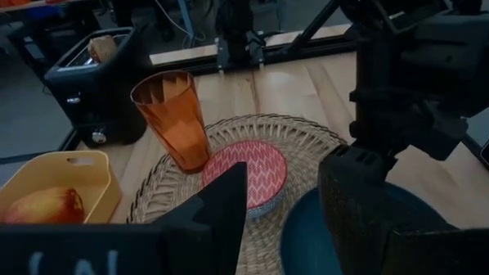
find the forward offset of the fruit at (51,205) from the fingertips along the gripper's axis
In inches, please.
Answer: Still 8.4in.
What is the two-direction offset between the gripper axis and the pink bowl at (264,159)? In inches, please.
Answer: Shift 0.4in left and 4.5in down.
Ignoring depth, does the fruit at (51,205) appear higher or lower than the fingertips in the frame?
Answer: The fruit at (51,205) is lower in the frame.
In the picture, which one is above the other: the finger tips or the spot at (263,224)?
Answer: In the picture, the finger tips are above the spot at (263,224).
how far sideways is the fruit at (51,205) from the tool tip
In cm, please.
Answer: 30.9cm left, more or less.
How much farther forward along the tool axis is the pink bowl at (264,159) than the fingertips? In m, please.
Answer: 0.251m or so.
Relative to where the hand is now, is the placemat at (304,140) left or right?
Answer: Should be right.
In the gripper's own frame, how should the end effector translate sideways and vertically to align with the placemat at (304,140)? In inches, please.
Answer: Move the gripper 2.5in right and 5.0in down.
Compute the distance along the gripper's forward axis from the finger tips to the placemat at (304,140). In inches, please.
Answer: About 13.9in.
